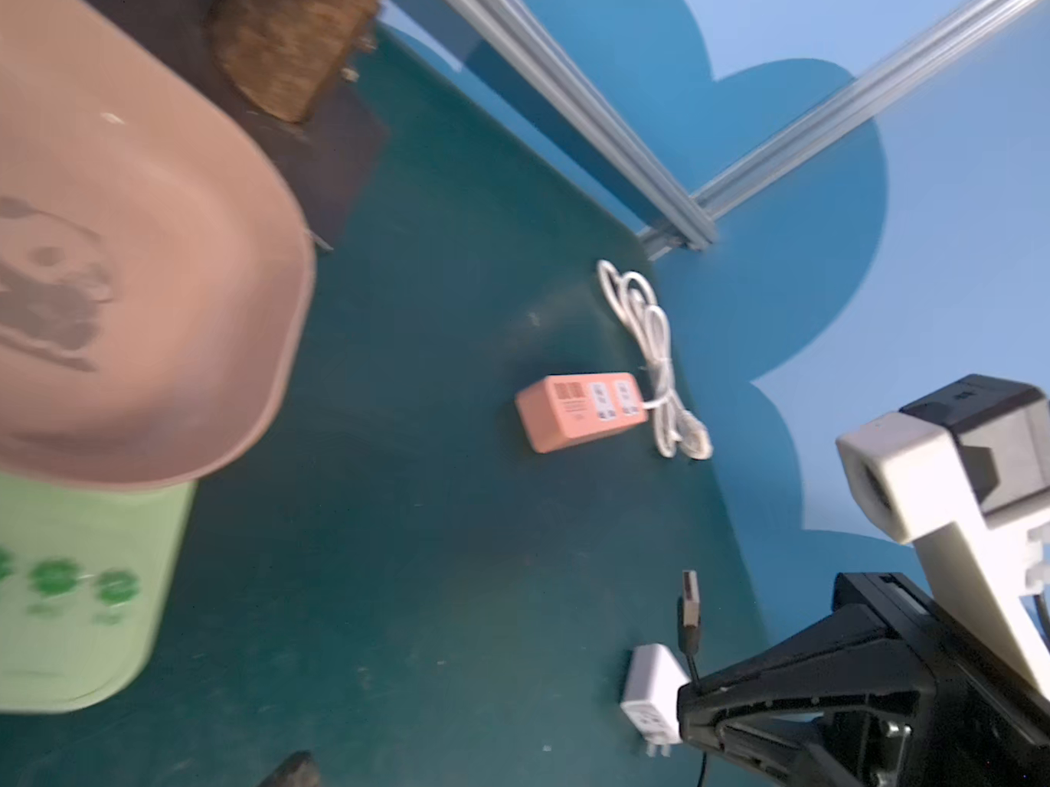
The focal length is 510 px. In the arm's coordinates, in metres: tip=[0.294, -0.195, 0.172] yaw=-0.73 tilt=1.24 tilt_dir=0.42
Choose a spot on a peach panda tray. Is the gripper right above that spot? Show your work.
Peach panda tray: at (73, 260)
Where the gripper would land: (213, 782)
Offset right in the image: about -0.100 m
Offset up in the image: about 0.130 m
Image right, in the arm's axes = (cos(yaw), sin(yaw)) = (cos(-0.73), sin(-0.73)) = (0.745, -0.667)
Image up, in the arm's axes = (-sin(yaw), cos(yaw)) = (0.667, 0.745)
Move = offset right * image right + offset up * image up = -0.100 * (0.745, -0.667) + 0.130 * (0.667, 0.745) = (0.012, 0.164) m
Target = tip + move = (0.294, -0.195) + (0.012, 0.164) = (0.306, -0.031) m
Length of the move = sqrt(0.012^2 + 0.164^2) = 0.164 m
Lined up (within 0.02 m)? 0.164 >= 0.02, so no
